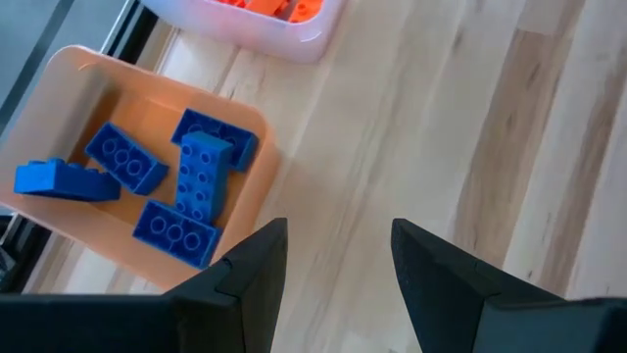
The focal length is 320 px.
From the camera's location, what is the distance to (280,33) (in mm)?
236

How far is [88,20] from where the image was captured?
54.15 inches

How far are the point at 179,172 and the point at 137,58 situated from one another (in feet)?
0.494

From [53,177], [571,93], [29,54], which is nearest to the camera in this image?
[53,177]

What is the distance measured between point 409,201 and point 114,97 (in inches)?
11.06

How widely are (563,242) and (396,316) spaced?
0.137 meters

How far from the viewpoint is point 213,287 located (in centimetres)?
6.1

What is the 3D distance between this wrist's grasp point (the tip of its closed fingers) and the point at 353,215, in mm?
152

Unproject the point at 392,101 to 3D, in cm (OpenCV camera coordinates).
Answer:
(6.5, -6.6, 27.0)

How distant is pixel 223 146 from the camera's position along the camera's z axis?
232 millimetres

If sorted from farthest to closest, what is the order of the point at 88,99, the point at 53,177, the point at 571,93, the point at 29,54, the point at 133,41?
the point at 29,54 > the point at 133,41 > the point at 88,99 > the point at 571,93 > the point at 53,177

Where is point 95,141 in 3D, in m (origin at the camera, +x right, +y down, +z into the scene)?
(-0.188, -0.032, 0.268)

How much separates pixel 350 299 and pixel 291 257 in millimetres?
57

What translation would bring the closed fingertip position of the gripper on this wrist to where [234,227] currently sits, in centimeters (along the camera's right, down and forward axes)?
(-6.3, 1.3, 9.7)

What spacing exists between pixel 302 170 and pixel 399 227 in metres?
0.175

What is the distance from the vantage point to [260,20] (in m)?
0.229

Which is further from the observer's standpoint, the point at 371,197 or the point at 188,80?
the point at 188,80

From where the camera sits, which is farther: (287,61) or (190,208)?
(287,61)

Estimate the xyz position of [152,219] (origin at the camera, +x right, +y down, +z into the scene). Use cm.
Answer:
(-13.1, 3.2, 25.2)

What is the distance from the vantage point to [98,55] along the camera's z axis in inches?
9.34

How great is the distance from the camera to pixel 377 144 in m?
0.266

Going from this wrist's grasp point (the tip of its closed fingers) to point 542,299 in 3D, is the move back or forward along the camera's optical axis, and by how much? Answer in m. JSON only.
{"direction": "back", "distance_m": 0.050}

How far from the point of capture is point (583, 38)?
25.6 centimetres

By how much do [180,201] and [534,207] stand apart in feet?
0.895

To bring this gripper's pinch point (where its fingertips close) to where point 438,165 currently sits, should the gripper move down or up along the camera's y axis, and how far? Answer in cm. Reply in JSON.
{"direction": "up", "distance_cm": 3.0}

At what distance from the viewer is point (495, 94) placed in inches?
10.19

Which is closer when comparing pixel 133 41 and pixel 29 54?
pixel 133 41
